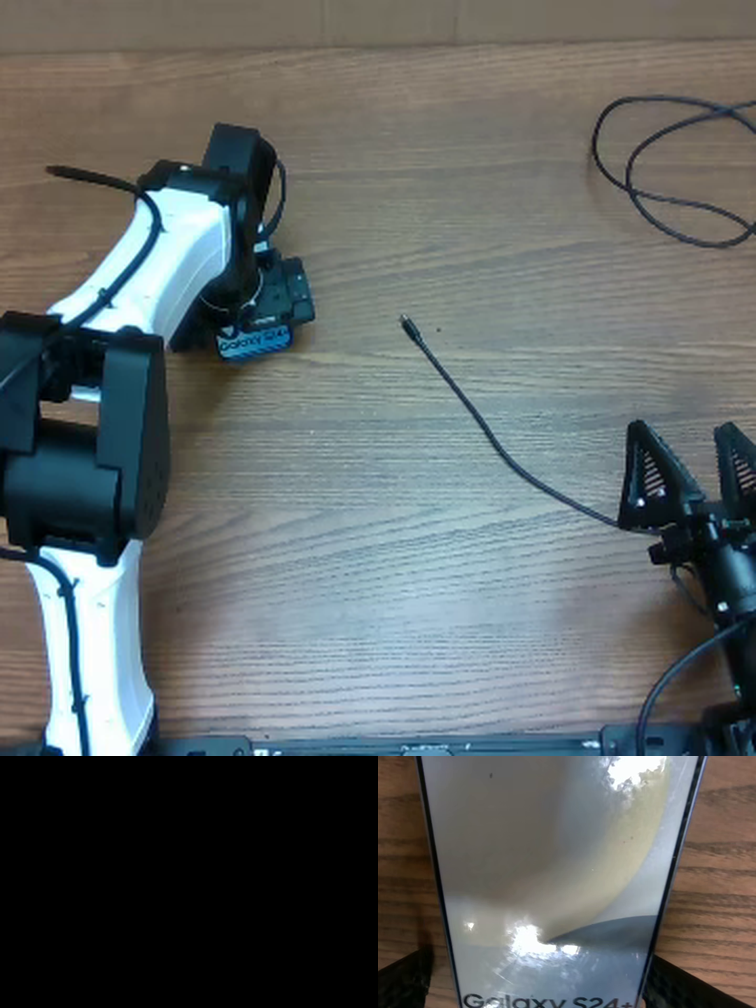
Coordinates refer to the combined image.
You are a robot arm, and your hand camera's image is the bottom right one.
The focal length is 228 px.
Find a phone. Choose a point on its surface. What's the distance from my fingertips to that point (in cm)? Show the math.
Where the fingertips would meet: pixel (533, 963), depth ≈ 9.5 cm
Phone: pixel (556, 861), depth ≈ 7.2 cm
Forward = object depth - fingertip depth = 7.2 - 9.5 = -2.3 cm
Right of the fingertips ≈ 0.7 cm
Down from the fingertips ≈ -4.0 cm
Straight-line distance = sqrt(forward^2 + right^2 + down^2) = sqrt((-2.3)^2 + 0.7^2 + (-4.0)^2) = 4.7 cm
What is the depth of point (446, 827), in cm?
6.8
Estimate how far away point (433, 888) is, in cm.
8.3
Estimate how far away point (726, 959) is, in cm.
9.4
